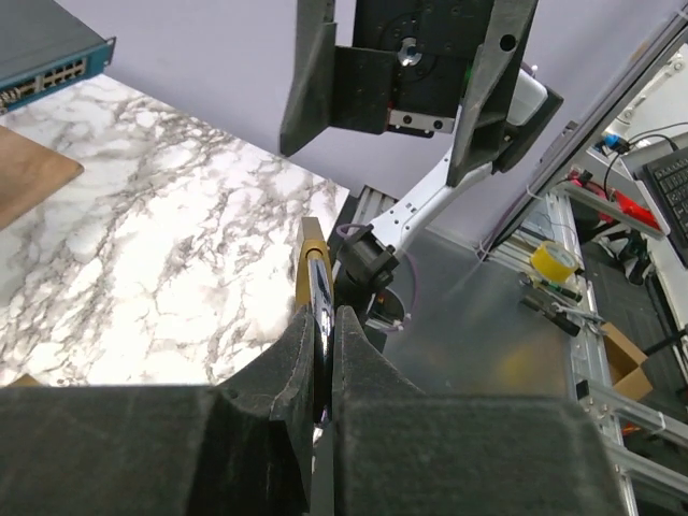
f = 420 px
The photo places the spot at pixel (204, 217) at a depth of 74 cm.
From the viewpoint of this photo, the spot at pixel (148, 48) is 85 cm away.
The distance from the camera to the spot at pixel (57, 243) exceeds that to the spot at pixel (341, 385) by 53 cm.
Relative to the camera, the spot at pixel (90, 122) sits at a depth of 78 cm.
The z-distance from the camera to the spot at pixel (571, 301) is 93 cm.
